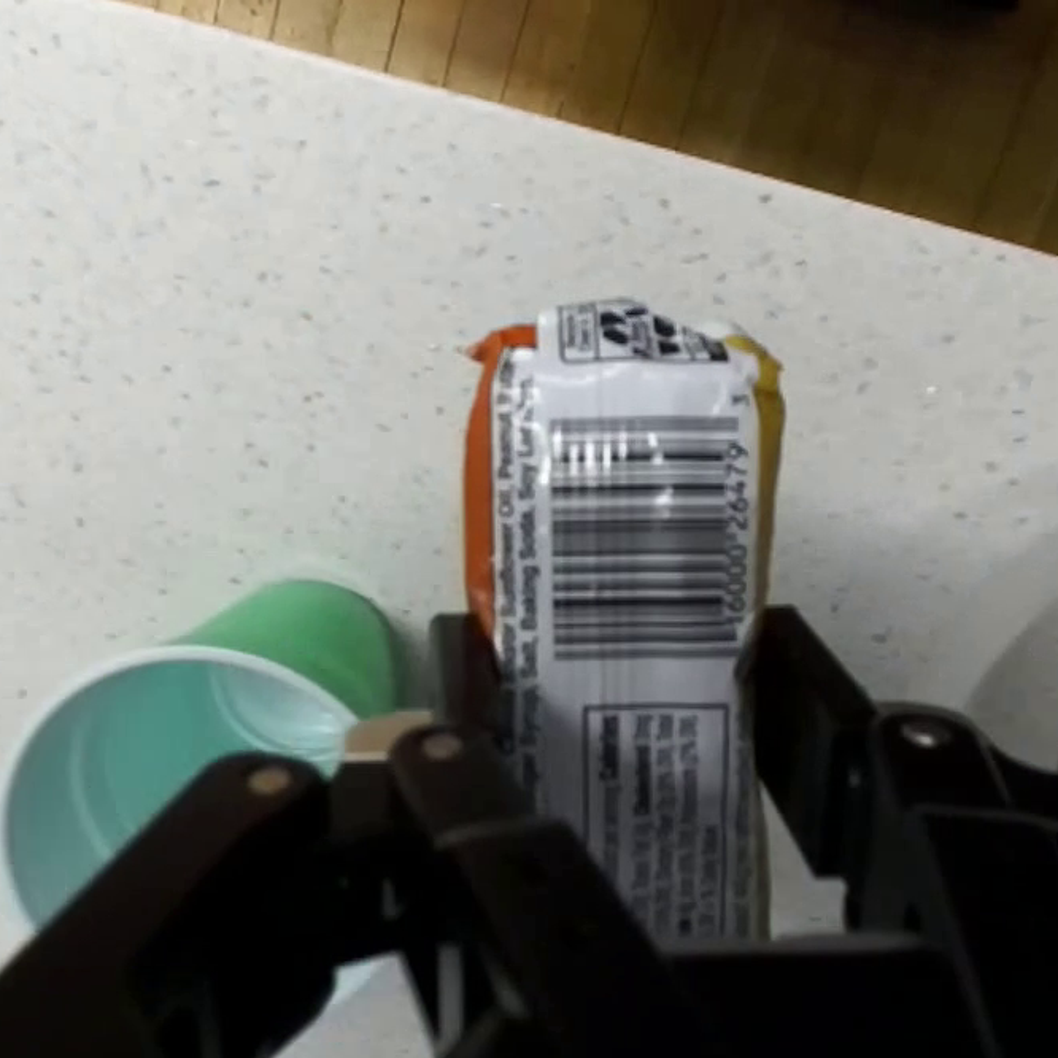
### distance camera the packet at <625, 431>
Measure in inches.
6.3 inches

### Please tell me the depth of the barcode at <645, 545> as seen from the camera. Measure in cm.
16.0 centimetres

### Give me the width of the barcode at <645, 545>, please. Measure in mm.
26 millimetres

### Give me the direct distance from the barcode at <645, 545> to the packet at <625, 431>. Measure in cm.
1.6 centimetres

